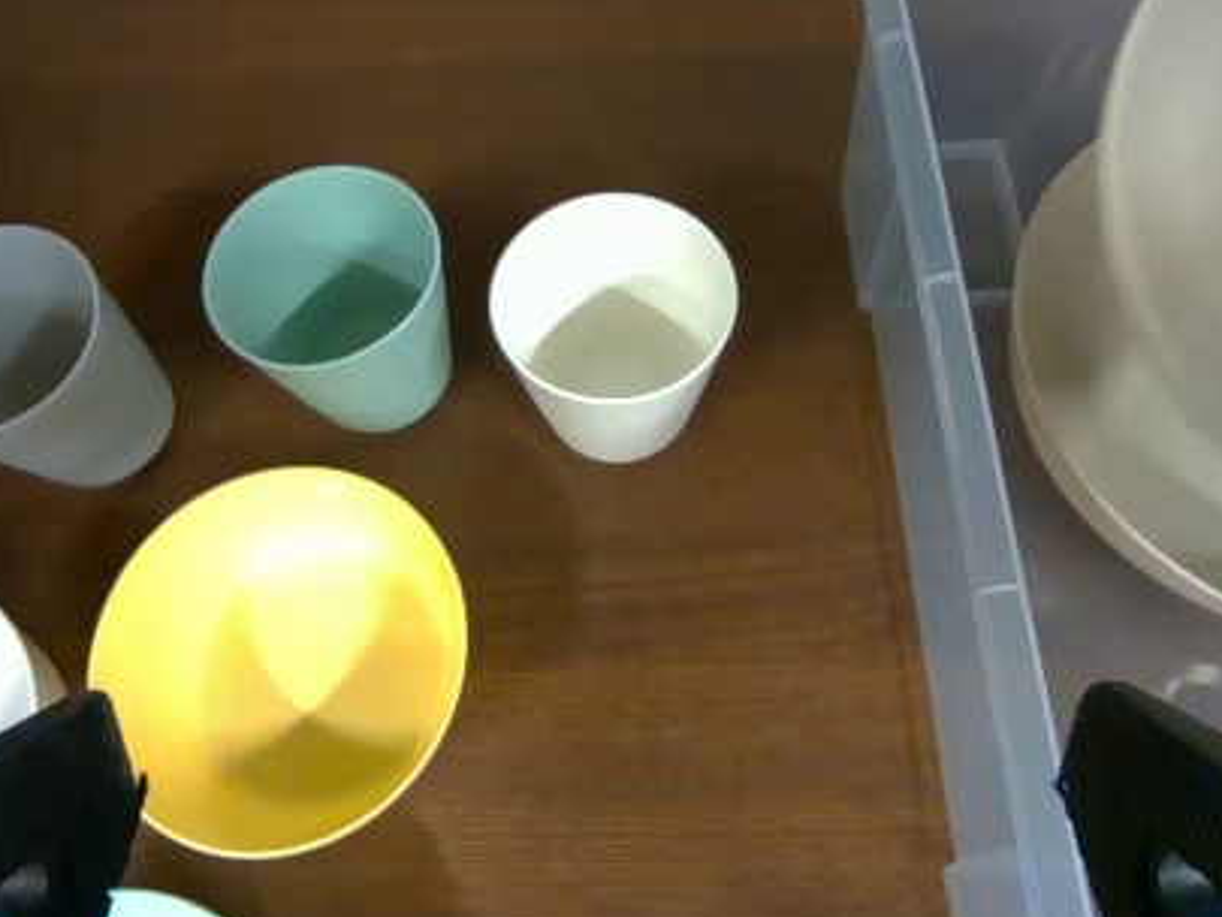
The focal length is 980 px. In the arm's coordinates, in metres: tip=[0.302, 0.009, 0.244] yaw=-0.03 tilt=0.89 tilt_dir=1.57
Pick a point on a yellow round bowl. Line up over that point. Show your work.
Yellow round bowl: at (282, 628)
Going straight down, the gripper lands at: (638, 816)
Error right in the image ≈ -0.127 m
Error up in the image ≈ 0.061 m
Image right, in the arm's axes = (cos(yaw), sin(yaw)) = (cos(-0.03), sin(-0.03)) = (1.000, -0.030)
Image up, in the arm's axes = (-sin(yaw), cos(yaw)) = (0.030, 1.000)
Move = error right · image right + error up · image up = -0.127 · (1.000, -0.030) + 0.061 · (0.030, 1.000) = (-0.125, 0.065) m
Target = tip + move = (0.302, 0.009) + (-0.125, 0.065) = (0.177, 0.074) m
Distance to move = √((-0.125)² + 0.065²) = 0.141 m
Lined up to begin with (within 0.02 m)? 0.141 ≥ 0.02, so no
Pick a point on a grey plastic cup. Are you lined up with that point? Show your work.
Grey plastic cup: at (13, 375)
Going straight down, the gripper lands at: (638, 816)
Error right in the image ≈ -0.230 m
Error up in the image ≈ 0.147 m
Image right, in the arm's axes = (cos(yaw), sin(yaw)) = (cos(-0.03), sin(-0.03)) = (1.000, -0.030)
Image up, in the arm's axes = (-sin(yaw), cos(yaw)) = (0.030, 1.000)
Move = error right · image right + error up · image up = -0.230 · (1.000, -0.030) + 0.147 · (0.030, 1.000) = (-0.226, 0.154) m
Target = tip + move = (0.302, 0.009) + (-0.226, 0.154) = (0.076, 0.163) m
Distance to move = √((-0.226)² + 0.154²) = 0.273 m
Lined up (within 0.02 m)? 0.273 ≥ 0.02, so no
